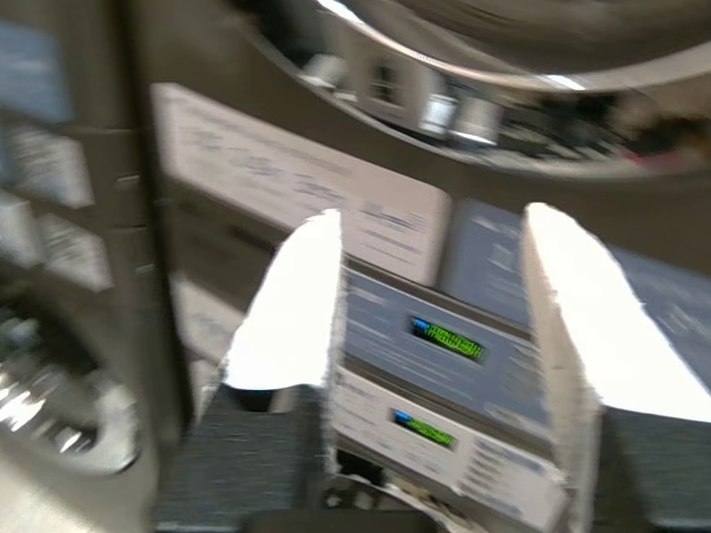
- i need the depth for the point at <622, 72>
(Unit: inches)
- 13.3 in.
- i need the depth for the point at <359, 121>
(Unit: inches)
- 17.2 in.
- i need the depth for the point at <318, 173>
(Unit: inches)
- 19.0 in.
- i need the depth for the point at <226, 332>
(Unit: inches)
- 27.8 in.
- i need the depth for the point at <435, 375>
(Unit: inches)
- 21.2 in.
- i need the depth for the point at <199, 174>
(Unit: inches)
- 22.6 in.
